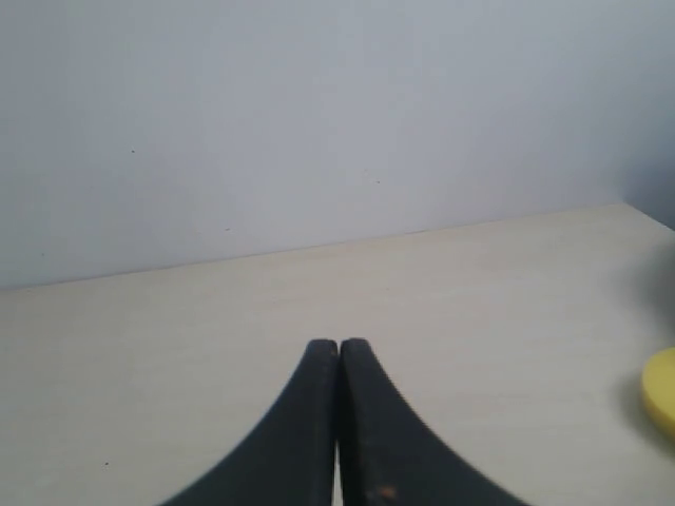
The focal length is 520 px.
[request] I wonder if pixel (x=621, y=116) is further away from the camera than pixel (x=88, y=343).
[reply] yes
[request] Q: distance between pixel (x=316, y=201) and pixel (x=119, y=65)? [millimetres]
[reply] Just about 288 mm.
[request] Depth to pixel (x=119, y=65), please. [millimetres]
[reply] Pixel (x=119, y=65) sits about 608 mm away.
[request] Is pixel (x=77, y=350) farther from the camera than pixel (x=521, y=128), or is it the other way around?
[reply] Pixel (x=521, y=128) is deeper.
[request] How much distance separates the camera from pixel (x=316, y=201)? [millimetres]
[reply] I'd estimate 704 mm.
